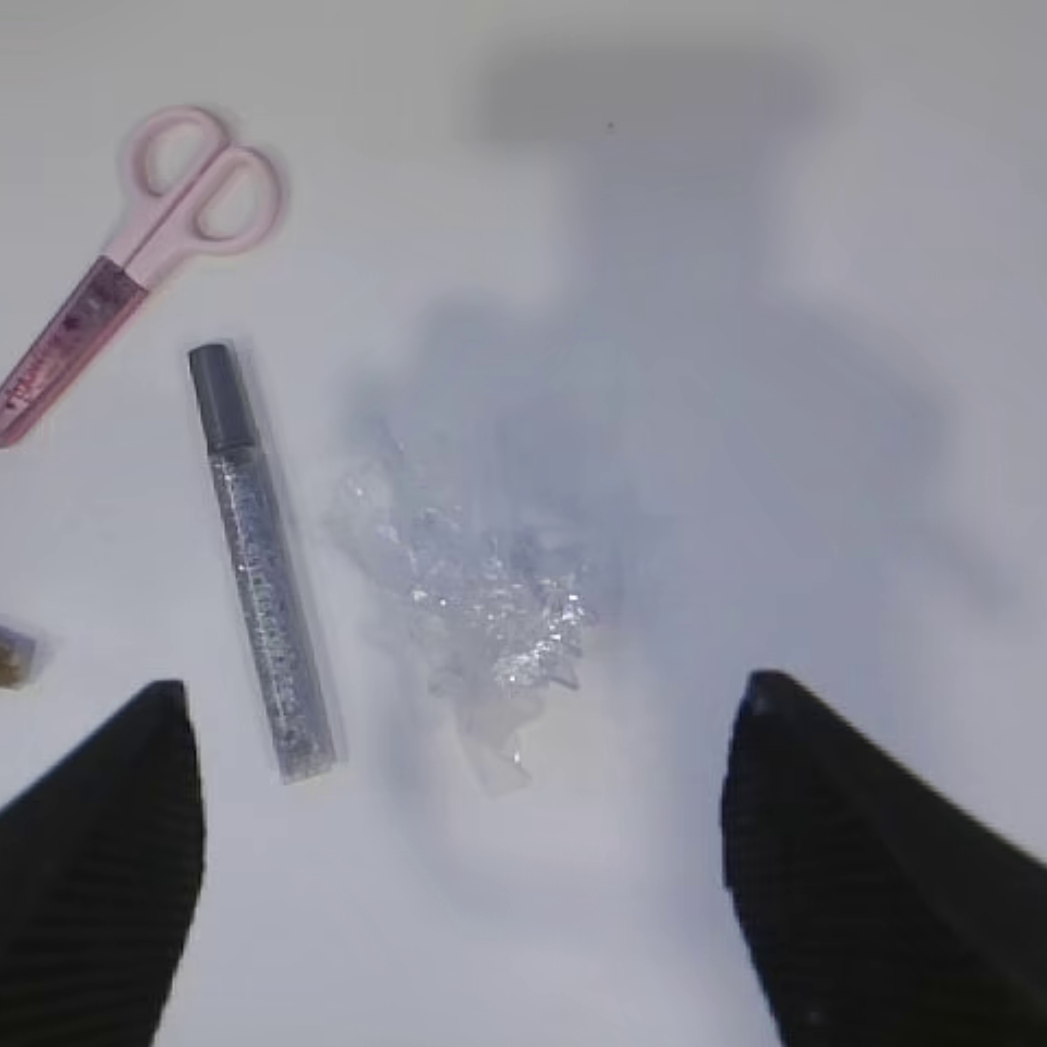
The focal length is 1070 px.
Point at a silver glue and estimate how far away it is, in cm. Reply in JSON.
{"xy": [262, 563], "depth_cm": 31.1}
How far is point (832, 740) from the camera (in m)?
0.10
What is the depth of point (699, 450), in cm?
30.3
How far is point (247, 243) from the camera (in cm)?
32.9
